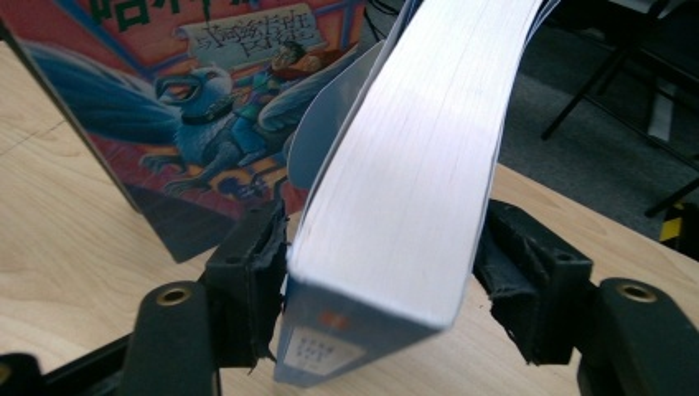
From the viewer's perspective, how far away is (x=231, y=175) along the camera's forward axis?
268 mm

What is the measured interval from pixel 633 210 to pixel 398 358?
133.5cm

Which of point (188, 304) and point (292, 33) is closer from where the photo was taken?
point (188, 304)

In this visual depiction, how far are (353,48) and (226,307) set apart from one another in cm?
21.1

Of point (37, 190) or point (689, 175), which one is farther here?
point (689, 175)

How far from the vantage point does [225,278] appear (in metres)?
0.069

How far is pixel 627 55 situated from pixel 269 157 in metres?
1.251

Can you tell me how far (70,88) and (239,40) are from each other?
0.272ft

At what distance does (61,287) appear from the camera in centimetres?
28.2

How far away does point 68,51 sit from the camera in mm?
150

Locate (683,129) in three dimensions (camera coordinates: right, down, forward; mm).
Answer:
(1353, -277, 1441)

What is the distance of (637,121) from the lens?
4.786ft

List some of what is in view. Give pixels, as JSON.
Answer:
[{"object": "blue book", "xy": [404, 207]}]

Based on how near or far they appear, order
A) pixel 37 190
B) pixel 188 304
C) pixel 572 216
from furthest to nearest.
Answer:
pixel 572 216 > pixel 37 190 > pixel 188 304

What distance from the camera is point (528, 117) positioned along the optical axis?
4.633 ft

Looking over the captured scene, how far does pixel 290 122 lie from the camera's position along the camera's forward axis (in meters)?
0.268

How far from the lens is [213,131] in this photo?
22.9 centimetres

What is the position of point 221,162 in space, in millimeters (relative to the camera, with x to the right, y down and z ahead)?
(-89, -25, 252)
